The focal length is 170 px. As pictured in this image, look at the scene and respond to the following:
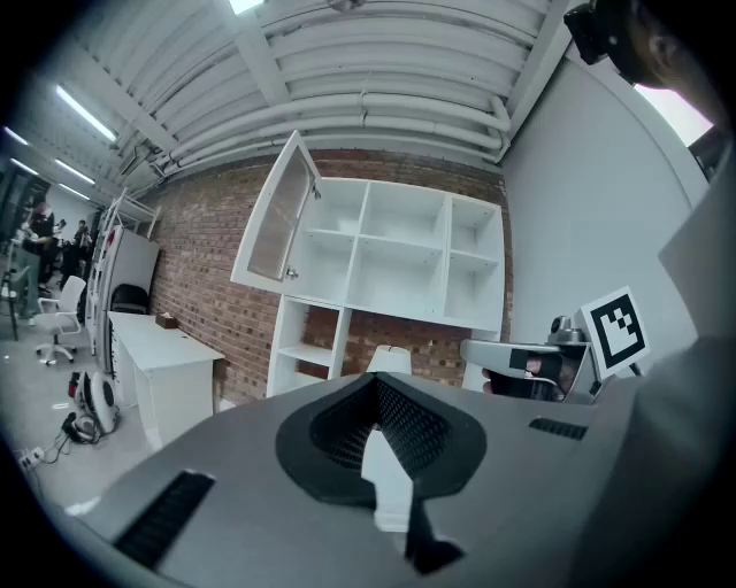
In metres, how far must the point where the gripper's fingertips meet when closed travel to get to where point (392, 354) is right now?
0.60

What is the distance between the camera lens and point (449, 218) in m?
0.76

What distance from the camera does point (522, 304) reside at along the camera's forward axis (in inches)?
35.68

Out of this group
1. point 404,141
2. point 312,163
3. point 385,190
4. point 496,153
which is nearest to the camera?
point 312,163

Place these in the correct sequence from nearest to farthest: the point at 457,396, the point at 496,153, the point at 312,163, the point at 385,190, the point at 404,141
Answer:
the point at 457,396 < the point at 312,163 < the point at 385,190 < the point at 496,153 < the point at 404,141

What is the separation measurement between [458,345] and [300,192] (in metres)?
1.18

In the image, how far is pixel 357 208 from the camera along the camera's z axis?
1.03 m

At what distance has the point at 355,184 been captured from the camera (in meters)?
0.83

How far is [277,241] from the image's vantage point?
2.061 ft

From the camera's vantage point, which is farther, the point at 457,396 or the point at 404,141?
the point at 404,141

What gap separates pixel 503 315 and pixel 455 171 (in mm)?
1156

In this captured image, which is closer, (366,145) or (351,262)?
(351,262)

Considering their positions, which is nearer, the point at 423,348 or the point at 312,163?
the point at 312,163

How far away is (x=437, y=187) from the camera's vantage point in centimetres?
112.3

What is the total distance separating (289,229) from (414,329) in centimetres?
83.6

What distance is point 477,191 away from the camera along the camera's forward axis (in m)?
1.11

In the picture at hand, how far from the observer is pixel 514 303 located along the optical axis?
3.228ft

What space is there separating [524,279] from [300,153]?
4.748 feet

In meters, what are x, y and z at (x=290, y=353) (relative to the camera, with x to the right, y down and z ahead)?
(-0.356, 0.276, 0.715)

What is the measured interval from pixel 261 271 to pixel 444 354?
40.30 inches

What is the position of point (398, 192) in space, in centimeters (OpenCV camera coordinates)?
(15.3, -53.1, 84.0)

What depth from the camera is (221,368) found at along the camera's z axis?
1.02m

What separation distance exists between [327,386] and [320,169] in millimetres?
1579

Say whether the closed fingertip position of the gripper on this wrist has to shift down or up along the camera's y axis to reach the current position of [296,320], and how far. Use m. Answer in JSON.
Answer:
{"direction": "down", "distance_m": 0.099}

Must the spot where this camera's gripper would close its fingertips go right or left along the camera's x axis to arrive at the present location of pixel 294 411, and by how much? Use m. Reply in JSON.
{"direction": "left", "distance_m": 0.040}

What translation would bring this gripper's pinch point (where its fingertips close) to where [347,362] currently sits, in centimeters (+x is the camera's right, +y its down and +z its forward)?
(-13.7, 36.4, 86.5)

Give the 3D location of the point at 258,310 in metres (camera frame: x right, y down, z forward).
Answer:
(-0.759, 0.128, 1.059)
